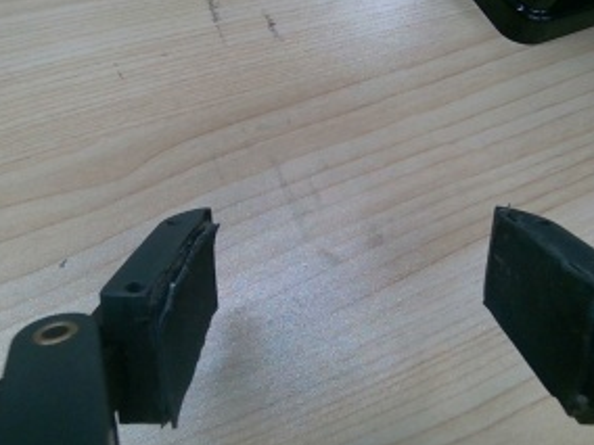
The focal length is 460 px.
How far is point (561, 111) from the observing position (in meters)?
0.171

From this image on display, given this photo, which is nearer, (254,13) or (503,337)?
(503,337)

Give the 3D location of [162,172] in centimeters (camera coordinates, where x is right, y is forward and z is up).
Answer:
(-4.6, 15.6, 1.7)

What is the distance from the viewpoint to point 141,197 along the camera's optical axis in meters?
0.152

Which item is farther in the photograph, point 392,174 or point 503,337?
point 392,174

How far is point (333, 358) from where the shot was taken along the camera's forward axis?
13.2 centimetres

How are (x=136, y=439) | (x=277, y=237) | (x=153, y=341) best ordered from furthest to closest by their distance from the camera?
(x=277, y=237) → (x=136, y=439) → (x=153, y=341)

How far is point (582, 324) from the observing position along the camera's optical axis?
7.0 centimetres

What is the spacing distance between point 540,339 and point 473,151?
9.5cm

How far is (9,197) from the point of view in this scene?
0.150 m

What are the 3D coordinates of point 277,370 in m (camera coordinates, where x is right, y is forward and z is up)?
(-0.006, 0.130, -0.042)

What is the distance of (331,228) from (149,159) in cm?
6.7

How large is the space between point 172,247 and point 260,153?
0.283 feet

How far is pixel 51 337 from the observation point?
6.4 cm

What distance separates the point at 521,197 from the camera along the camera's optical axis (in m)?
0.156

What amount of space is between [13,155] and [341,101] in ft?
0.386

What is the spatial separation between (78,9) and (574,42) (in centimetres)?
20.8

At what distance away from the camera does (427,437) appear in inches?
4.87

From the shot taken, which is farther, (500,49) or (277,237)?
(500,49)

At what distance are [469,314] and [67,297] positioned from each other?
0.121 m

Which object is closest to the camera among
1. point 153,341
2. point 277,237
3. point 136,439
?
point 153,341

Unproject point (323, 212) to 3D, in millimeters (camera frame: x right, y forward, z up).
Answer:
(9, 151, 4)

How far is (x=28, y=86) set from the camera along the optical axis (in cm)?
16.9
